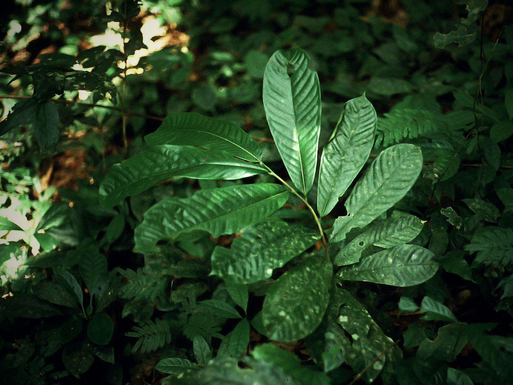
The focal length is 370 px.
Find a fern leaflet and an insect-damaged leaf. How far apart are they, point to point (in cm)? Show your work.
Fern leaflet: at (404, 125), depth ≈ 55.3 cm
Insect-damaged leaf: at (297, 300), depth ≈ 40.6 cm
Difference across the image ≈ 28.2 cm
Depth difference = 55.3 - 40.6 = 14.7 cm
Straight-line distance = √(difference across the image² + depth difference²) = √(28.2² + 14.7²) = 31.8 cm
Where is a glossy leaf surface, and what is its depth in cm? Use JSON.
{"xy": [170, 167], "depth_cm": 47.0}
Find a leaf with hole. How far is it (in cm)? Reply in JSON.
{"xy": [293, 113], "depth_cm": 50.0}
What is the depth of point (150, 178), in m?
0.460
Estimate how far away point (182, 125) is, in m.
0.527
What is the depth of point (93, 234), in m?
0.686
